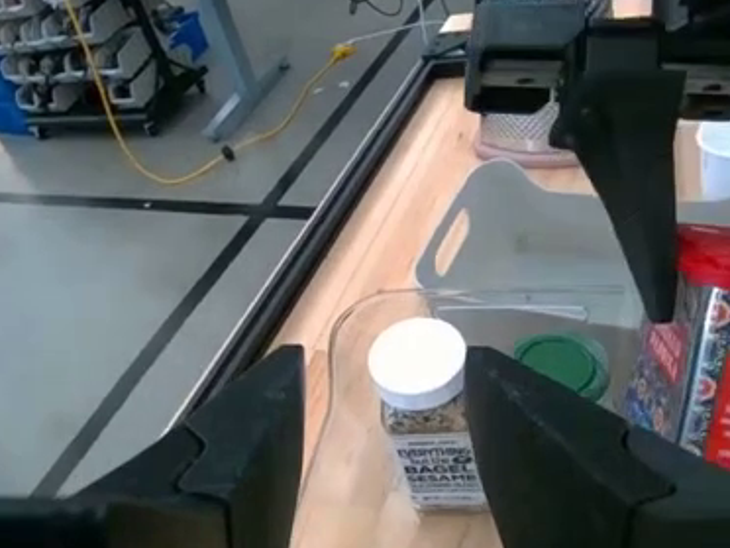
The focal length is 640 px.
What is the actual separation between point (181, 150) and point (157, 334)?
3.978ft

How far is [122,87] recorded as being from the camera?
2905 mm

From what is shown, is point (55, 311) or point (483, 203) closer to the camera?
point (483, 203)

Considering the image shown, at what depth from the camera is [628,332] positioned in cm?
32.6

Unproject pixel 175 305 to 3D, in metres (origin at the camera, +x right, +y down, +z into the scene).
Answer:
(-0.605, 0.100, 1.995)

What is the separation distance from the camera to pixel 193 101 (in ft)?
10.56

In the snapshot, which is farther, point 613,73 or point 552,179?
point 552,179

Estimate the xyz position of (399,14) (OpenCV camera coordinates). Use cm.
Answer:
(17.9, -138.7, 339.7)

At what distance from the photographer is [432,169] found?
604 millimetres

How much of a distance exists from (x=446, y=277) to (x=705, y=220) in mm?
165

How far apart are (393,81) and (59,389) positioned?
187.6cm

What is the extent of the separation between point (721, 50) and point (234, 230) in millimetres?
2105

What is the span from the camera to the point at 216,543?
56mm

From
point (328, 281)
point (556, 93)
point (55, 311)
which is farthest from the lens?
point (55, 311)

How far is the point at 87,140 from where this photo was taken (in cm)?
318.3

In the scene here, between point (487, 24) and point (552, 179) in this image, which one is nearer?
point (487, 24)

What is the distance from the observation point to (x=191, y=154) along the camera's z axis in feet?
9.12

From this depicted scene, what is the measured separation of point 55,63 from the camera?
2.95m

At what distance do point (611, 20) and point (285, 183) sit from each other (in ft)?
7.36

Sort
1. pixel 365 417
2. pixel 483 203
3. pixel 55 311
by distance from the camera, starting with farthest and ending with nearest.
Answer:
pixel 55 311
pixel 483 203
pixel 365 417

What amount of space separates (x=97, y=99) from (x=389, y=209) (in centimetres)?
295.3

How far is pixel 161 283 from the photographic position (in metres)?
2.10

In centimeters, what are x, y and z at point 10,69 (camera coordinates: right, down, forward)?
(-180.4, -103.9, 311.0)
